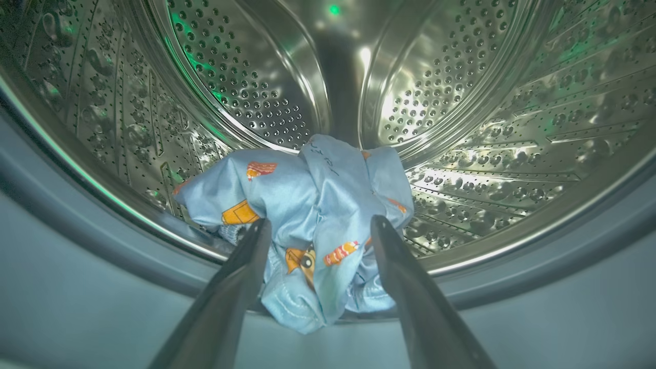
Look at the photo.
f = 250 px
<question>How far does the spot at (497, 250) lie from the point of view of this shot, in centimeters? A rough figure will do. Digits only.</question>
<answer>14</answer>
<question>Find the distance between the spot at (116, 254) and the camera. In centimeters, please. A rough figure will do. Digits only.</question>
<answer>12</answer>
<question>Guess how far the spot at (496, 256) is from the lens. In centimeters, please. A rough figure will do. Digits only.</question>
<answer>14</answer>
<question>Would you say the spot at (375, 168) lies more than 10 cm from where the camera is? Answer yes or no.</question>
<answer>yes</answer>
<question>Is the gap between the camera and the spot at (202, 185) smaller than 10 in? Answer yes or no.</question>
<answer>yes</answer>
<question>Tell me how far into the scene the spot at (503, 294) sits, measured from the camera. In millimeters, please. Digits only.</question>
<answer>133</answer>
